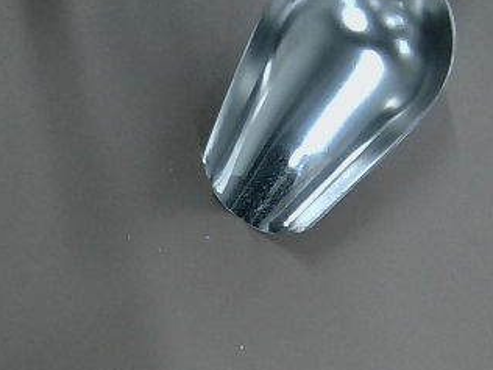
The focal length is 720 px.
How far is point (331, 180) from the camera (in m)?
0.370
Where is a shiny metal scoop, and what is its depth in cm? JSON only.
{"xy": [344, 66], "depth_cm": 37.0}
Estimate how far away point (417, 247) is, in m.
0.387
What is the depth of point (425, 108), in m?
0.359
